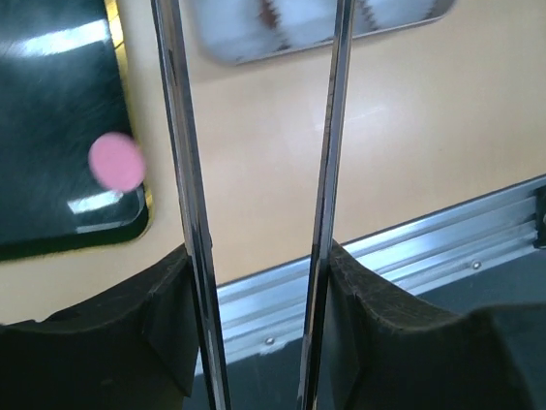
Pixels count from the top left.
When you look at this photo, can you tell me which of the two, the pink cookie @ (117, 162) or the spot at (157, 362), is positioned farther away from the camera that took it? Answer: The pink cookie @ (117, 162)
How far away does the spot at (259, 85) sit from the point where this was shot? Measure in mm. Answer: 302 mm
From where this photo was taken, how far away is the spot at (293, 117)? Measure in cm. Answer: 31.7 cm
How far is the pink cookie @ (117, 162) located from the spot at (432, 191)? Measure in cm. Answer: 28.7 cm
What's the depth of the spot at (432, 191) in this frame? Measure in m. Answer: 0.371 m
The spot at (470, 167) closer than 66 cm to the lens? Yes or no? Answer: Yes
